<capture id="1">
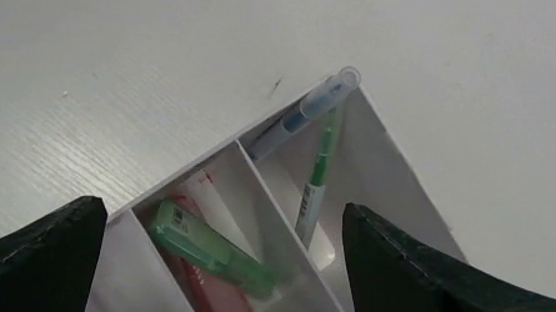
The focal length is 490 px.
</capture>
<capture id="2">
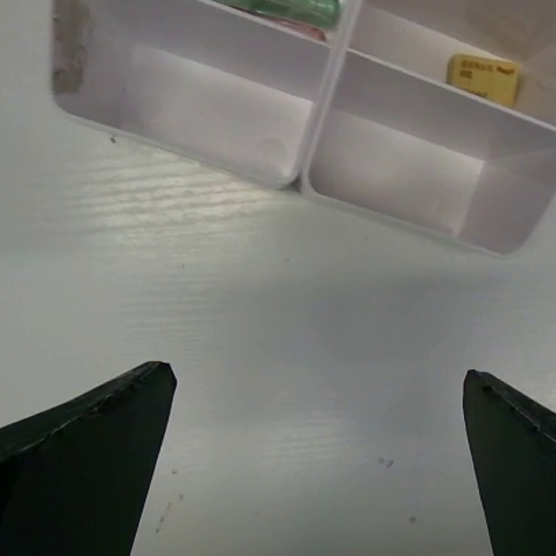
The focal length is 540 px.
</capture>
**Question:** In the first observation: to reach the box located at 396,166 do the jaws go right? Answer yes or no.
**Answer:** Yes

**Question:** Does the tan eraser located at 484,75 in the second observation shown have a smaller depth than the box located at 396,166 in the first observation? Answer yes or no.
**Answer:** No

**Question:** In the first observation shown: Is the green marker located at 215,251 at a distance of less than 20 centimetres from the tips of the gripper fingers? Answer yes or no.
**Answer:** Yes

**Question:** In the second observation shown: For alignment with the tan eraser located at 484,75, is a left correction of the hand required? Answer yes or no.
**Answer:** No

